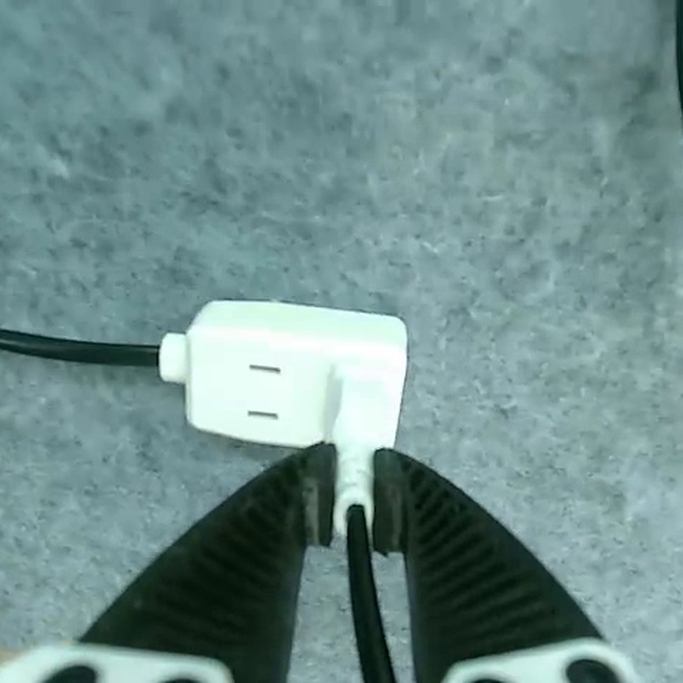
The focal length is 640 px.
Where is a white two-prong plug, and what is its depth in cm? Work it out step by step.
Position in the image: (366, 397)
Edges: (207, 305), (393, 446)
Apparent span = sqrt((393 - 207)^2 + (446 - 305)^2) = 233 px
Real span: about 5.2 cm
Depth = focal length * real span / apparent span = 640 * 5.2 / 233 = 14.3 cm
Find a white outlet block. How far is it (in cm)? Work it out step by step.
Position in the image: (282, 376)
Edges: (160, 361), (403, 387)
Apparent span = sqrt((403 - 160)^2 + (387 - 361)^2) = 244 px
Real span: about 5.6 cm
Depth = focal length * real span / apparent span = 640 * 5.6 / 244 = 14.7 cm
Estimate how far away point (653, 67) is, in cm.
12.8
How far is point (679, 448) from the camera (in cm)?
16.8
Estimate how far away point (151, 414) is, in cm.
16.6
